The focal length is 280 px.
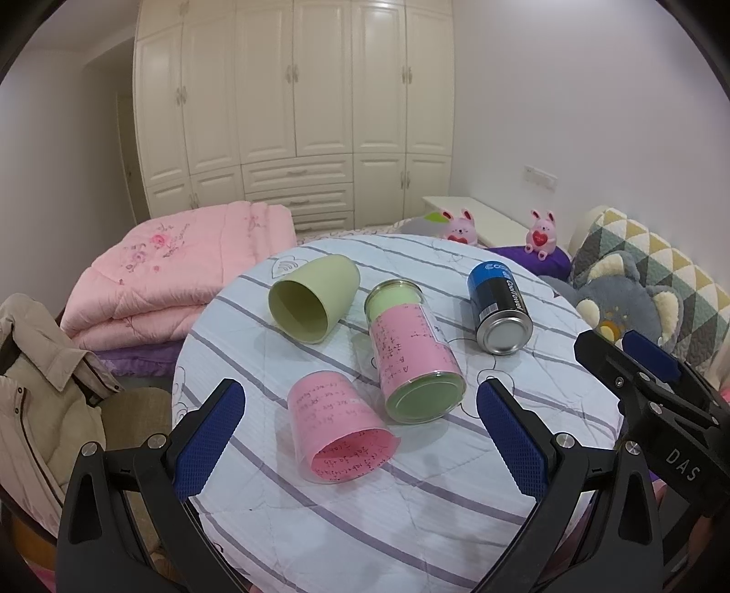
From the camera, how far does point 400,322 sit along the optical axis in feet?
0.783

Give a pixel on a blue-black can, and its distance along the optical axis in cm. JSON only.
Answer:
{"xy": [499, 312], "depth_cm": 25.6}

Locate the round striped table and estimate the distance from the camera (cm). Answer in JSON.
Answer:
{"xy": [410, 524], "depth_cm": 14.6}

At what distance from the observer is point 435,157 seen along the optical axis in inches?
75.43

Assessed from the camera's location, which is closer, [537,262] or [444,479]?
[444,479]

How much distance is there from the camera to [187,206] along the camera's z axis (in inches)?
66.85

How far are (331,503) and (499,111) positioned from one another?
1904 millimetres

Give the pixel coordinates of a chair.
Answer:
(45, 387)

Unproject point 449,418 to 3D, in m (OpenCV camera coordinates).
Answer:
(0.079, 0.103, 0.222)

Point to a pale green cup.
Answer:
[312,299]

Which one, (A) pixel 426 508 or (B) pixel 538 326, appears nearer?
(A) pixel 426 508

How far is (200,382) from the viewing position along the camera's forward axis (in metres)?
0.249

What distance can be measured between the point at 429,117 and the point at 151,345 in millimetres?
2179

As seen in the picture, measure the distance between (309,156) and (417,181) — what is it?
84.0 centimetres

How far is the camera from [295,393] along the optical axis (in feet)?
0.636

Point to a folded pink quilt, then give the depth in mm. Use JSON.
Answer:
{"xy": [182, 273], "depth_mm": 748}

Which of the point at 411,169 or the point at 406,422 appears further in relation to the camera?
the point at 411,169

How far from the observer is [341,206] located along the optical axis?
1998 millimetres

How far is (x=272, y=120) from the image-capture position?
5.044 feet

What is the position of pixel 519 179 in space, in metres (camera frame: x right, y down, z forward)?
(0.904, -0.688, 1.290)

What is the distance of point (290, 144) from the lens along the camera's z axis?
1664 millimetres

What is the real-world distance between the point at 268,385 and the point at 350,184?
1.905 m
